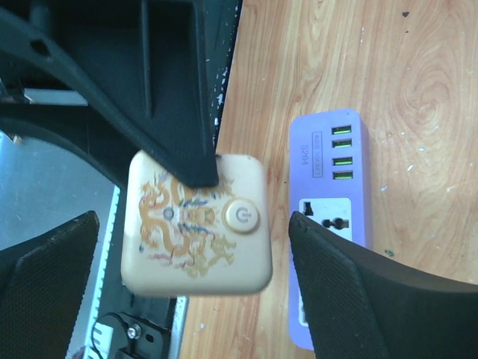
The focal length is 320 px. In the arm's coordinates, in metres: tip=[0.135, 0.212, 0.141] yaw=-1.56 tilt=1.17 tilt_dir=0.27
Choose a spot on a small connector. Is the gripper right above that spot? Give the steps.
Small connector: pixel (341, 143)
Going straight down, the gripper lands at: (192, 220)
Error right in the picture ≈ 0.053 m
Error up in the picture ≈ 0.057 m
Picture right, in the arm's axes = (cos(yaw), sin(yaw)) = (cos(-1.56), sin(-1.56)) = (0.011, -1.000)
Picture up, in the arm's axes = (-sin(yaw), cos(yaw)) = (1.000, 0.011)
Move = error right × picture right + error up × picture up = 0.053 × (0.011, -1.000) + 0.057 × (1.000, 0.011) = (0.058, -0.052) m
Goal = tip + move = (0.135, 0.212) + (0.058, -0.052) = (0.193, 0.160) m
Length of the move = √(0.058² + (-0.052)²) = 0.078 m
Lined up (within 0.02 m)? 0.078 ≥ 0.02, so no
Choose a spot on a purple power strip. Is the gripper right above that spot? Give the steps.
Purple power strip: pixel (330, 176)
Going straight down, the gripper lands at: (192, 220)
Error right in the picture ≈ 0.044 m
Error up in the picture ≈ 0.036 m
Picture right, in the arm's axes = (cos(yaw), sin(yaw)) = (cos(-1.56), sin(-1.56)) = (0.011, -1.000)
Picture up, in the arm's axes = (-sin(yaw), cos(yaw)) = (1.000, 0.011)
Move = error right × picture right + error up × picture up = 0.044 × (0.011, -1.000) + 0.036 × (1.000, 0.011) = (0.036, -0.044) m
Goal = tip + move = (0.135, 0.212) + (0.036, -0.044) = (0.171, 0.168) m
Length of the move = √(0.036² + (-0.044)²) = 0.057 m
Lined up (within 0.02 m)? 0.057 ≥ 0.02, so no
